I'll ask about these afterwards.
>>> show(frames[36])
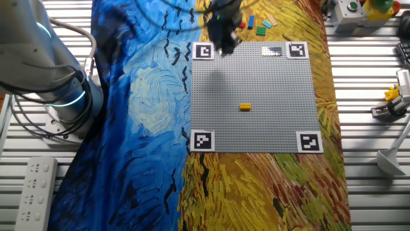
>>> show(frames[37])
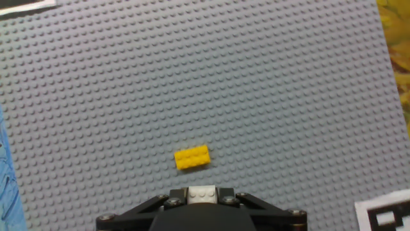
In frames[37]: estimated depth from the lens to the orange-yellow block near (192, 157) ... 11 inches
